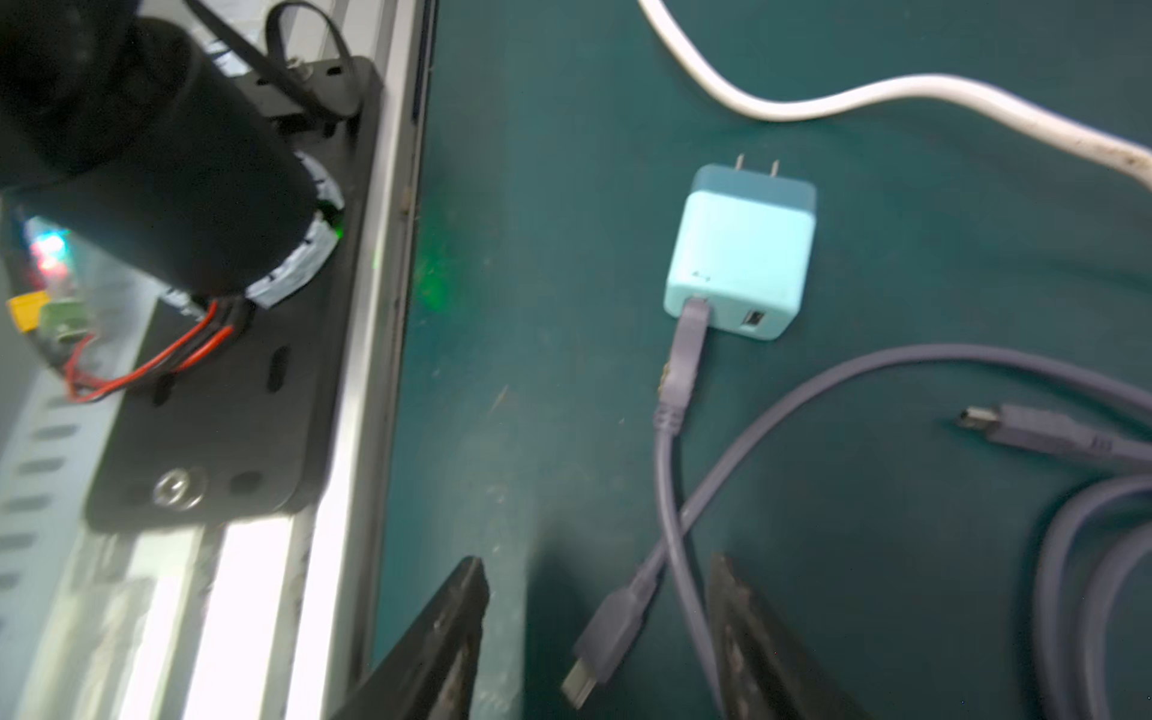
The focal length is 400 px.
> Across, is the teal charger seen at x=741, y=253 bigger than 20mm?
Yes
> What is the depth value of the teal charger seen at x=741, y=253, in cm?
12.4cm
